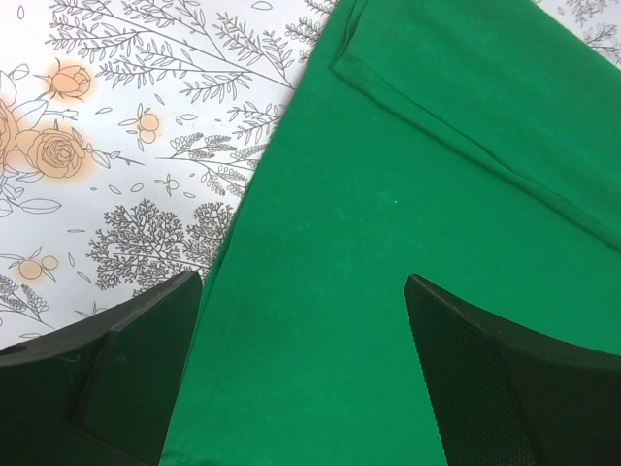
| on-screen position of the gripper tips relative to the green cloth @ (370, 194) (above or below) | Below. |
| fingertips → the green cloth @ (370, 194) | 11.0 centimeters. |
